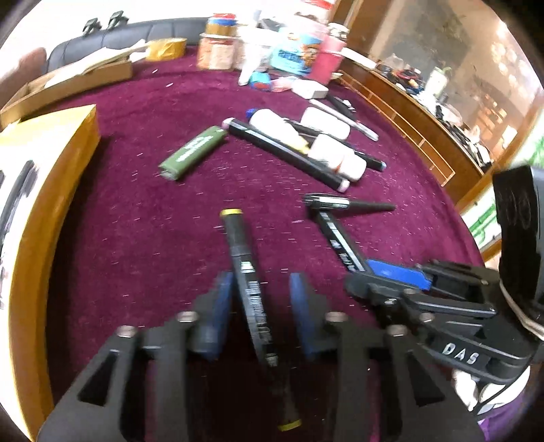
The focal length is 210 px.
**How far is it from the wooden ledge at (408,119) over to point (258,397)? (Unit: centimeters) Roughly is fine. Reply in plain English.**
The distance is about 109cm.

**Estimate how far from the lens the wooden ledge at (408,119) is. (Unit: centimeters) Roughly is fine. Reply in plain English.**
The camera is 71cm from the wooden ledge at (408,119).

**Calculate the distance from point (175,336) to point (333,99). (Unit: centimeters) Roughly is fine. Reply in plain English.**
Approximately 47cm.

